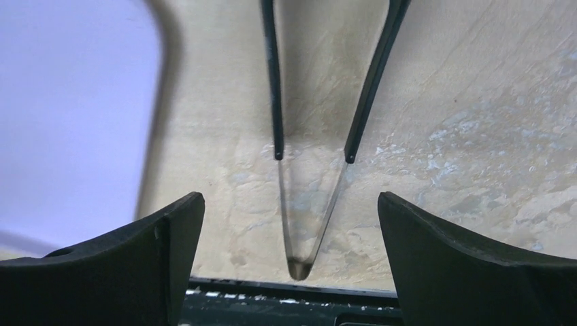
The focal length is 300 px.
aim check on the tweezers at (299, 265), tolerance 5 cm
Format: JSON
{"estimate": false}

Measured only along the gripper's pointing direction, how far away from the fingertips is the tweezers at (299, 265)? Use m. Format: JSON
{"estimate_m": 0.009}

